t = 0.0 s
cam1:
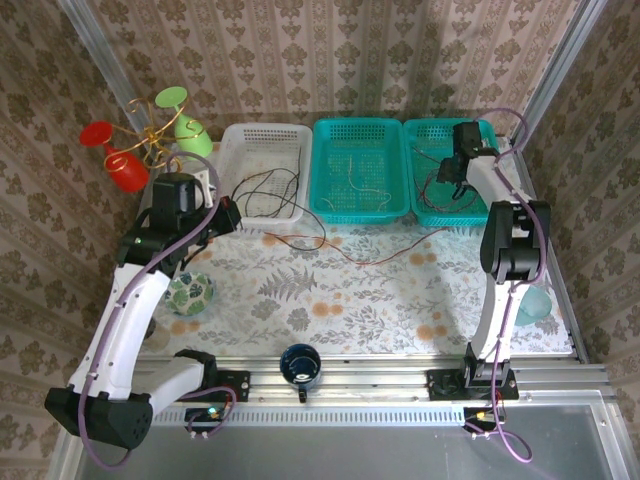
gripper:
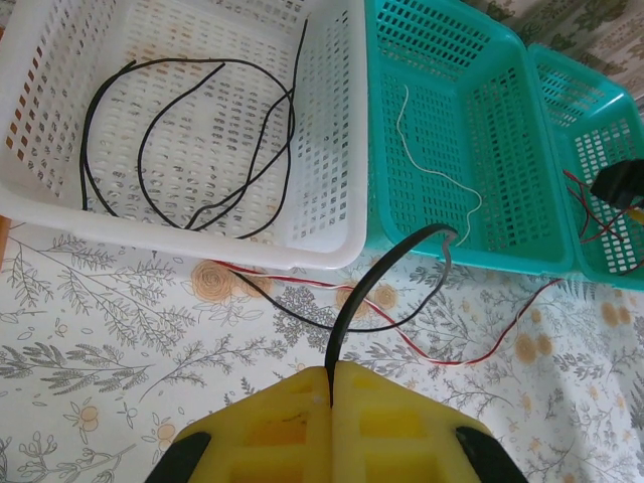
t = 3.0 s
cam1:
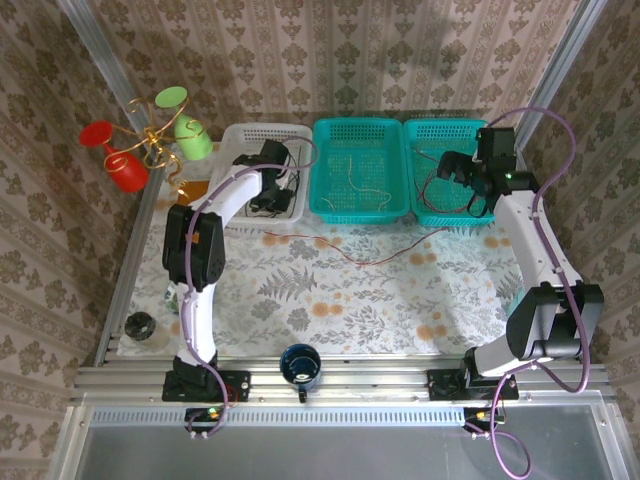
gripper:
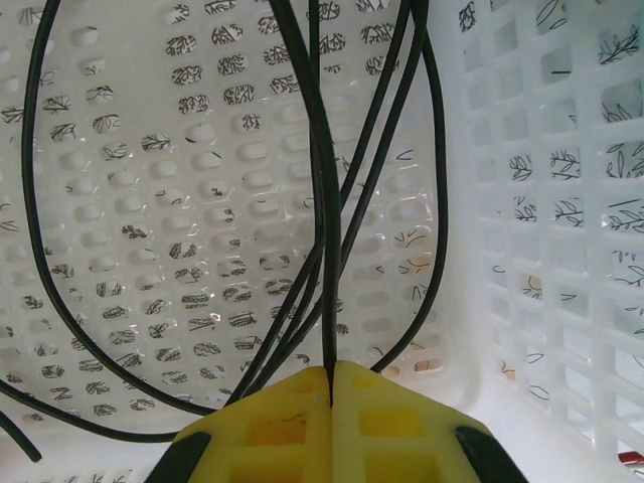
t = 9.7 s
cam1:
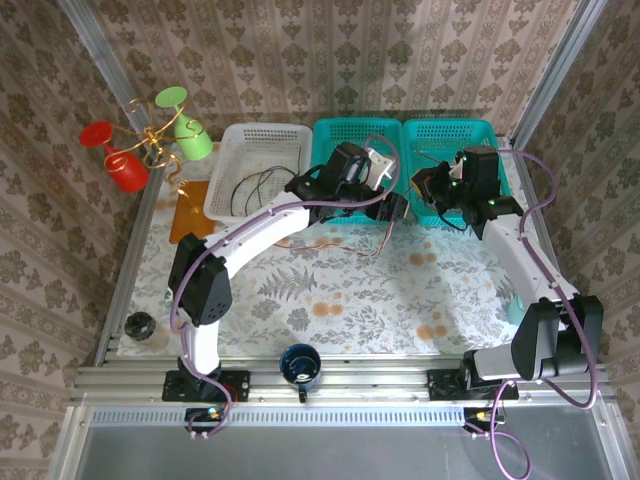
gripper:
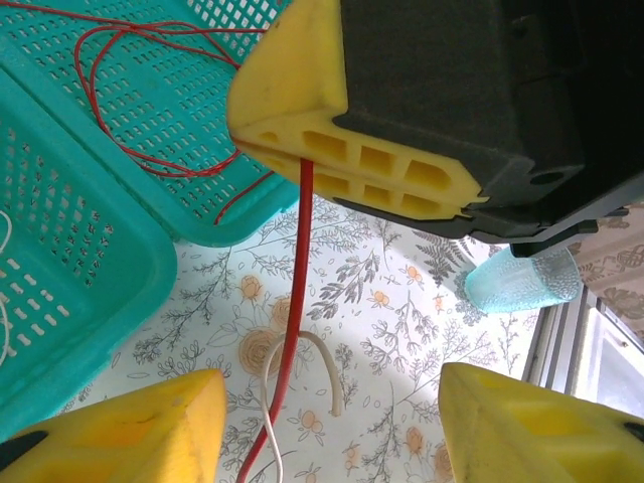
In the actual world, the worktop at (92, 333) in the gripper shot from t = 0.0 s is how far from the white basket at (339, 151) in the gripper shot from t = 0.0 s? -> Straight line: 259 mm.
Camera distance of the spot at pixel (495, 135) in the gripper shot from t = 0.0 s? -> I'd say 543 mm.
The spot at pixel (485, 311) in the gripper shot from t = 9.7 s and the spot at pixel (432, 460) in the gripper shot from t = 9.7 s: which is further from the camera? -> The spot at pixel (485, 311) in the gripper shot from t = 9.7 s.
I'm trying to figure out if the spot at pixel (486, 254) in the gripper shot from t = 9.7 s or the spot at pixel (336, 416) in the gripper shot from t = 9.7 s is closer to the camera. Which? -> The spot at pixel (336, 416) in the gripper shot from t = 9.7 s is closer to the camera.
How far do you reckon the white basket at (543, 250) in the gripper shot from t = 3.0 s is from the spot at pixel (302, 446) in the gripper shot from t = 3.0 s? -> Just about 75 mm.
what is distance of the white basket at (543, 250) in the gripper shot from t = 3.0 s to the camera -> 97 mm from the camera.
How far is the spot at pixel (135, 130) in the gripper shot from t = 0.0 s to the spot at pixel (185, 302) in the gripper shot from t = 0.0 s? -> Around 170 mm.
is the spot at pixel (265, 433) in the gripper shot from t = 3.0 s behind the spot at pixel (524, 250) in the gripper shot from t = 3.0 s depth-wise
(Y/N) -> N
